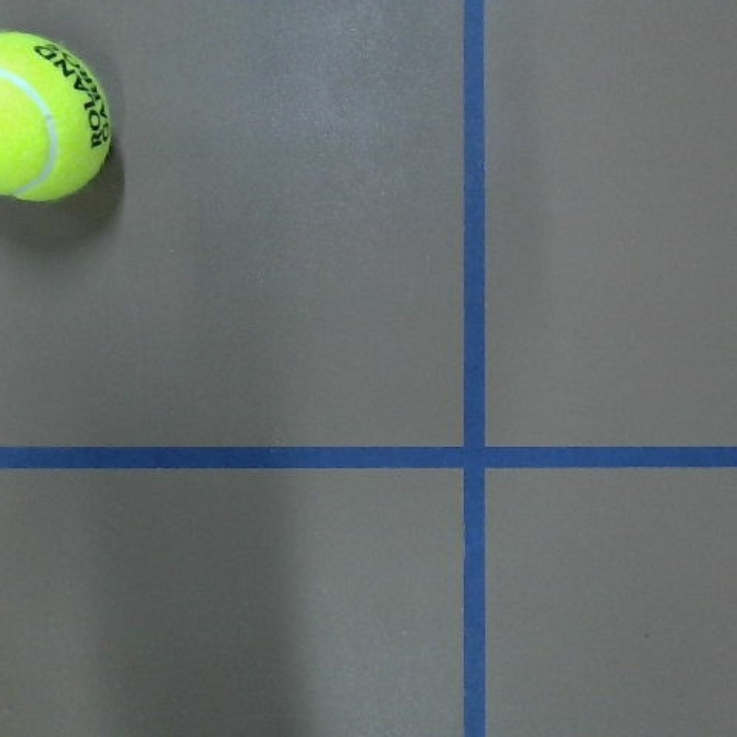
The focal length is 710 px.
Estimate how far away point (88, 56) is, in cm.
34.0
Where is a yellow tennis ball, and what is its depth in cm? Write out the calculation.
Location: (20, 108)
Opposite edges: (22, 33), (22, 198)
Size in pixels = 198 - 33 = 165 px
True size ≈ 6.6 cm
Depth = focal length × true size / size in pixels = 710 × 6.6 / 165 = 28.4 cm
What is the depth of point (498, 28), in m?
0.349
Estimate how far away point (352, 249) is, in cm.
34.2
